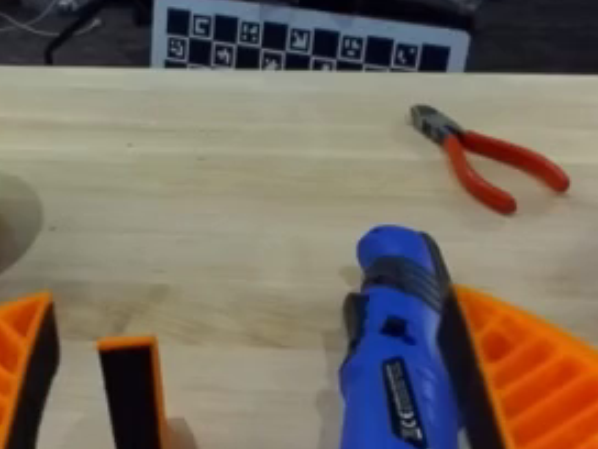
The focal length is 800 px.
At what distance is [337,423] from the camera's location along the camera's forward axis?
36.4cm

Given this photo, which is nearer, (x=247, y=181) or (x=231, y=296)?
(x=231, y=296)

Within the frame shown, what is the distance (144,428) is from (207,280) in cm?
14.7

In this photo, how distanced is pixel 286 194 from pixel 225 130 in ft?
0.300

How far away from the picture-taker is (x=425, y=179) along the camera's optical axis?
20.93 inches

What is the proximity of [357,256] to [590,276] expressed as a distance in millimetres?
132

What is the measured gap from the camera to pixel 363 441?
0.306 metres

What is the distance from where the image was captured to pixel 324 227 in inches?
19.09

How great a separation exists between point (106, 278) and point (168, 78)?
0.809 feet

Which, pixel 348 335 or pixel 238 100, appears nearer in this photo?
pixel 348 335

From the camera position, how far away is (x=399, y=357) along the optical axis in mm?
340

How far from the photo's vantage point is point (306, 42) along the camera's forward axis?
5.068 feet

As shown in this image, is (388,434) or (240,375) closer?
(388,434)

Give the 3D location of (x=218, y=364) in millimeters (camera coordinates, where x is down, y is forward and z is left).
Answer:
(69, 390, 40)

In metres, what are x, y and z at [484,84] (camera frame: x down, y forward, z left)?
(-0.108, 0.643, -0.143)

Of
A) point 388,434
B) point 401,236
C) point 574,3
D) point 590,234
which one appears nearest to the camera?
point 388,434

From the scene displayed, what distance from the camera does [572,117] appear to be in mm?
603

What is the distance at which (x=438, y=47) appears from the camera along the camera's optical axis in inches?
58.28

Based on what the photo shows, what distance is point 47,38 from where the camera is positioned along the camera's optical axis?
9.399 ft

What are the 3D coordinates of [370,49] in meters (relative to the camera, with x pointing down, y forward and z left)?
(-0.321, 1.514, -0.129)

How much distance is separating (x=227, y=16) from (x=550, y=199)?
1.167 m

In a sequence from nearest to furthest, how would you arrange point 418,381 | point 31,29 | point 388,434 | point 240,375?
point 388,434 < point 418,381 < point 240,375 < point 31,29

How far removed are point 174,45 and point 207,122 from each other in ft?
3.575
